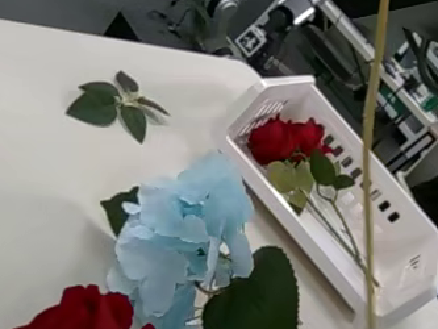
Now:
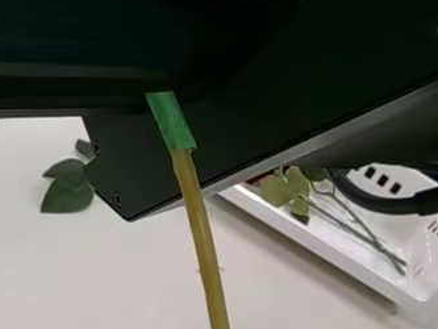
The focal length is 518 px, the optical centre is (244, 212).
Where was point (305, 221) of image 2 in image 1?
[298, 212]
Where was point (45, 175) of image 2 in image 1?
[80, 87]
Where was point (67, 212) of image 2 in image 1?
[88, 123]
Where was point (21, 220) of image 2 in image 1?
[46, 113]
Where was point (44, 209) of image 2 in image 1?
[69, 113]
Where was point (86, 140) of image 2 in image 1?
[127, 73]
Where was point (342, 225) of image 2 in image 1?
[332, 231]
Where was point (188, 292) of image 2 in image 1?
hidden
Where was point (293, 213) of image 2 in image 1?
[290, 202]
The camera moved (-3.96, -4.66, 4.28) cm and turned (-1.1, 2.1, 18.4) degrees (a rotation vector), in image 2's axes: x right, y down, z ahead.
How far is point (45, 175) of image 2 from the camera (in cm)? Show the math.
Same point in image 1: (80, 87)
Lens distortion: small
Corrected for the turn = (80, 87) rotated by (1.1, -2.1, -18.4) degrees = (25, 137)
Disparity in y = 137 - 175 = -38 px
Pixels from centre = 137 - 212 = -75 px
Depth = (focal length * move down - pixels from centre * move ahead) / disparity = (518 * (-4.66) - (-75) * 4.28) / (-38) = (-2413.88 - (-321)) / (-38) = -2092.88 / (-38) = 55.1 cm
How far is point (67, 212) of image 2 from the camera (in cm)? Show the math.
Same point in image 1: (88, 123)
Lens distortion: small
Corrected for the turn = (88, 123) rotated by (1.1, -2.1, -18.4) degrees = (45, 169)
Disparity in y = 169 - 212 = -43 px
Pixels from centre = 169 - 212 = -43 px
Depth = (focal length * move down - pixels from centre * move ahead) / disparity = (518 * (-4.66) - (-43) * 4.28) / (-43) = (-2413.88 - (-184.04)) / (-43) = -2229.84 / (-43) = 51.9 cm
